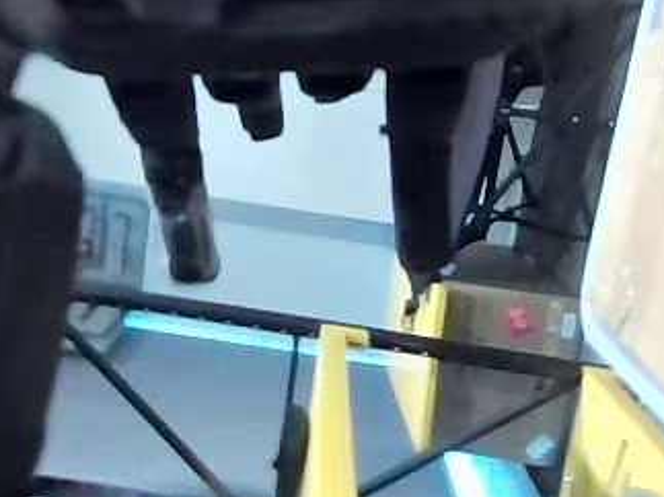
The distance from the camera to point (x=58, y=241) is 2.6 inches.
The distance from the camera to point (x=15, y=315) comes out to 2.5 inches.
Taking point (x=662, y=307) as the reference, point (x=586, y=440) is farther away by 31.0 inches.
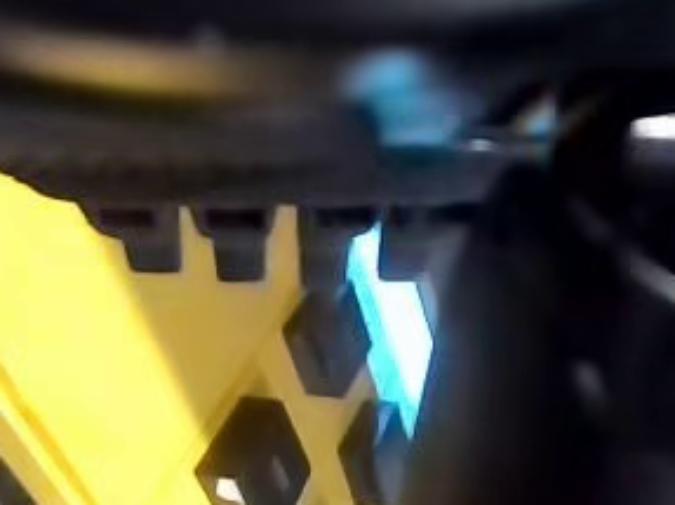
The distance from the camera to point (x=321, y=151) is 2.5 inches.
The distance from the camera to point (x=19, y=165) comes out to 2.8 inches.
